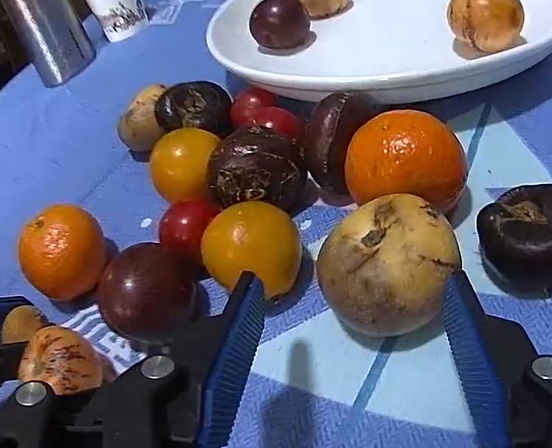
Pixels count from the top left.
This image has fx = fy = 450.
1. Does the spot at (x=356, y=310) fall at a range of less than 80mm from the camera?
no
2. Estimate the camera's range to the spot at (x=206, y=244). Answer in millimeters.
164mm.
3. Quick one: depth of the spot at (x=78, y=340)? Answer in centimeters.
The depth is 16.5cm.
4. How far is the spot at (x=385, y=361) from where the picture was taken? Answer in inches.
The spot at (x=385, y=361) sits about 5.6in away.
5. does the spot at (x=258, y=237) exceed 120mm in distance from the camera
yes
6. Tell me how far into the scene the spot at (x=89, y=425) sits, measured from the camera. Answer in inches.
Estimated at 2.9in.
